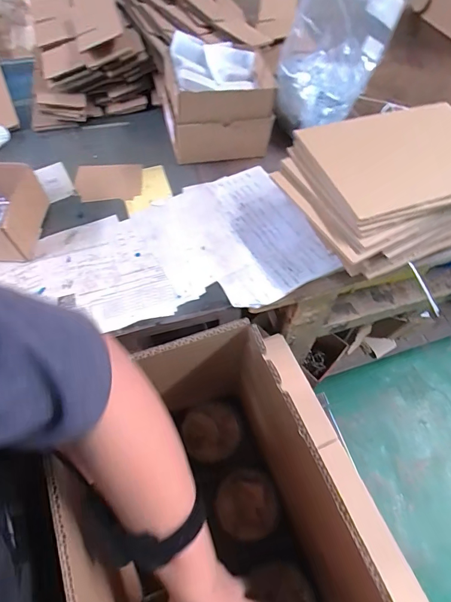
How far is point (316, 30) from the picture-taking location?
2.426ft

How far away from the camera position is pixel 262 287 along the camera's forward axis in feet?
2.050

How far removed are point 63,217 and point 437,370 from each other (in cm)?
135.4

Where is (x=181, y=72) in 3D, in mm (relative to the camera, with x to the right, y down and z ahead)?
(-81, -419, 683)

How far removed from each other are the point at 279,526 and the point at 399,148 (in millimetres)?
678

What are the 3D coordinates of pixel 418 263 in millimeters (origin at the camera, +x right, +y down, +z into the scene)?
(347, -67, 667)

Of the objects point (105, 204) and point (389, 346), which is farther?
point (389, 346)

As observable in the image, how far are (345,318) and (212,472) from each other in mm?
459

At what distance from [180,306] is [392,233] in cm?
34.8

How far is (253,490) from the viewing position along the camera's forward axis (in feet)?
1.769

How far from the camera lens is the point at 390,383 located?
1337 mm

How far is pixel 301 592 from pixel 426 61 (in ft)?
4.107

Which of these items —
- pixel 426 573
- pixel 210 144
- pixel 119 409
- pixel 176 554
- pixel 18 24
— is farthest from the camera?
pixel 18 24

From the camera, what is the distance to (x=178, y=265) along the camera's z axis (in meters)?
0.644

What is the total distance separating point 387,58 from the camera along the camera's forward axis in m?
0.991

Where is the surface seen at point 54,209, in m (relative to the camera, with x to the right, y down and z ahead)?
(-0.326, -0.175, 0.706)

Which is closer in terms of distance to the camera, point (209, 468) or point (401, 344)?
point (209, 468)

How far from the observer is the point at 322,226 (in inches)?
22.83

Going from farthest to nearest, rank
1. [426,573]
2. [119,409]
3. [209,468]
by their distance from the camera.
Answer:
[426,573] > [209,468] > [119,409]

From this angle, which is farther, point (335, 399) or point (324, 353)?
point (335, 399)

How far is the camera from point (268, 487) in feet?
1.751

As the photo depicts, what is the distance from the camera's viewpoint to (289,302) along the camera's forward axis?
2.132ft

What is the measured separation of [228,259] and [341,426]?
33.89 inches
